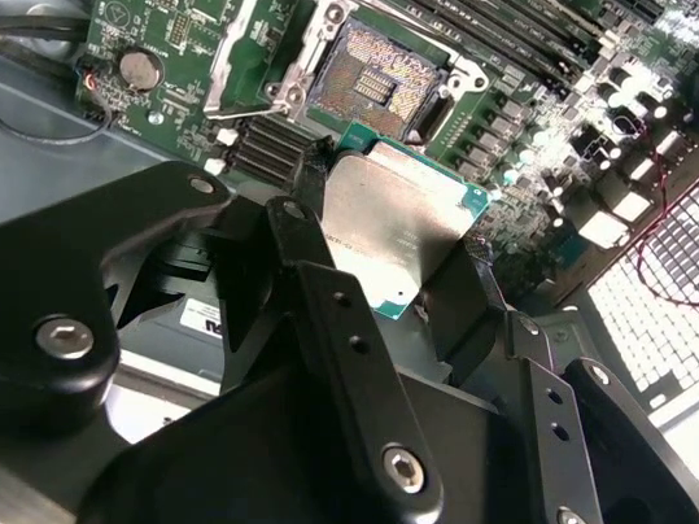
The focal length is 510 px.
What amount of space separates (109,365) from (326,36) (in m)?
0.226

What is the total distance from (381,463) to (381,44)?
0.234 metres

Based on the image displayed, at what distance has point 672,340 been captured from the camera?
0.781 feet

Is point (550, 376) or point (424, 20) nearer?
point (550, 376)

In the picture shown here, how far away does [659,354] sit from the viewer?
0.241m

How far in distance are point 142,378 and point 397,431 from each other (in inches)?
5.87

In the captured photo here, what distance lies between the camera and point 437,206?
0.146m

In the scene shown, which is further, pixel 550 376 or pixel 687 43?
pixel 687 43

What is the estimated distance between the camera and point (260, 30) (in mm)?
255

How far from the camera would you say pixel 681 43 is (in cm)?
25.2

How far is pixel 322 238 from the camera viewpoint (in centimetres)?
11.0

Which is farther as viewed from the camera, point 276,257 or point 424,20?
point 424,20

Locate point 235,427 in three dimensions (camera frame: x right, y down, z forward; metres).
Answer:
(-0.015, 0.022, 0.068)

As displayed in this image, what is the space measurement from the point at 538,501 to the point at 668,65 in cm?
26.9

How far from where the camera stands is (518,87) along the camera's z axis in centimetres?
26.8

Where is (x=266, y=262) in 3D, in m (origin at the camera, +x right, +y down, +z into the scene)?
(-0.017, 0.000, 0.105)

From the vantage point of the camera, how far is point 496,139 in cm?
27.9

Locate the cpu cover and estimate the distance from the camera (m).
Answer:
[250, 57], 0.263 m
